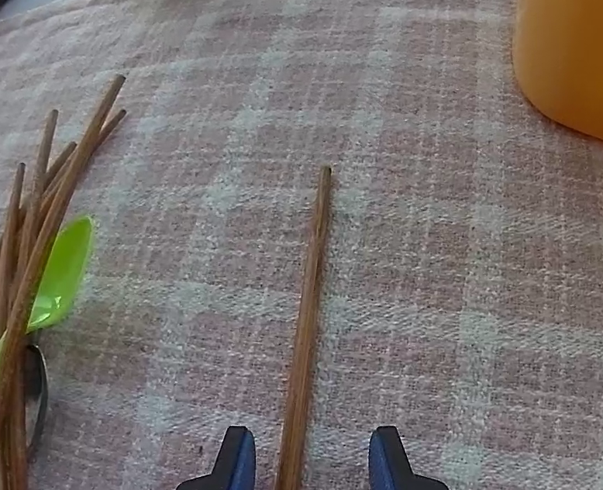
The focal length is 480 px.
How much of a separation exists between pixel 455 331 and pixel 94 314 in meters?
0.12

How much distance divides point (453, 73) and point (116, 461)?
19.5 centimetres

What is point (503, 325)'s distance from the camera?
13.3cm

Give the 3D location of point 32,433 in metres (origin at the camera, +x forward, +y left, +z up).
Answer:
(0.144, 0.100, -0.065)

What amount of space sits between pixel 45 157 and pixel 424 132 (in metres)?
0.16

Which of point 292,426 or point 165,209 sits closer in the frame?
point 292,426

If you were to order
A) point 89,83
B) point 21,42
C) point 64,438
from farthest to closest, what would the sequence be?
point 21,42 > point 89,83 > point 64,438

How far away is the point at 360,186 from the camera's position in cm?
16.6

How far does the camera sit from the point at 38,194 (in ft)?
0.62

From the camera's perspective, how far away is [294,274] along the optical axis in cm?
15.4

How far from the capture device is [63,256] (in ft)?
0.46

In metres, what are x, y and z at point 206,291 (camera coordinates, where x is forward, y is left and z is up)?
(0.158, 0.032, -0.015)

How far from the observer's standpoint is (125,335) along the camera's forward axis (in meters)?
0.16

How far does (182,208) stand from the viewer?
0.18 metres

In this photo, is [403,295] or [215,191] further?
[215,191]

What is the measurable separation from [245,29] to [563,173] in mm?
163

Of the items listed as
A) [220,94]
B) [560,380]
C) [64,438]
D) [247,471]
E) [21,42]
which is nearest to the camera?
[247,471]

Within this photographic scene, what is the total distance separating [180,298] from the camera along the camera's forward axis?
0.518 feet

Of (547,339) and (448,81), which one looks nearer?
(547,339)

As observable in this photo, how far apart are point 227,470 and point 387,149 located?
0.407ft

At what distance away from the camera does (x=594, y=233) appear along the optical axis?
0.14 meters

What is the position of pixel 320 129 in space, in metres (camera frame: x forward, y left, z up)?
(0.182, -0.007, 0.045)

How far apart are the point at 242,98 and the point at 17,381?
14.2 cm
